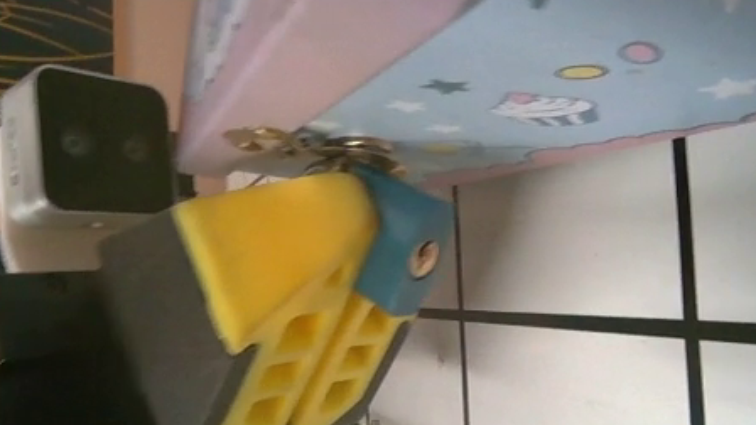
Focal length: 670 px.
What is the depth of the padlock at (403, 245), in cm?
13.1
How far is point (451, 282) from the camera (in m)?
0.233
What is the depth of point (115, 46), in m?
0.743
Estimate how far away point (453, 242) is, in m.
0.233
